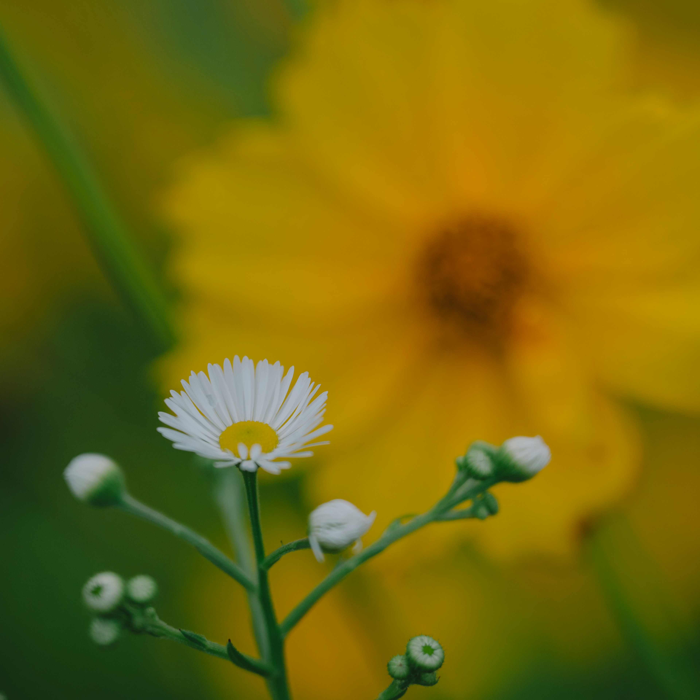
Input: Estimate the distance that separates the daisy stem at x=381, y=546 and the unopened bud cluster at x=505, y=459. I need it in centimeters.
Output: 1.5 cm
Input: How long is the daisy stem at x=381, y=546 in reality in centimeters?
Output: 2.6 cm
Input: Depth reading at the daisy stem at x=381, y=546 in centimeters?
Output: 12.1 cm
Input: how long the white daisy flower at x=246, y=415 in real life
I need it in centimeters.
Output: 1.6 cm
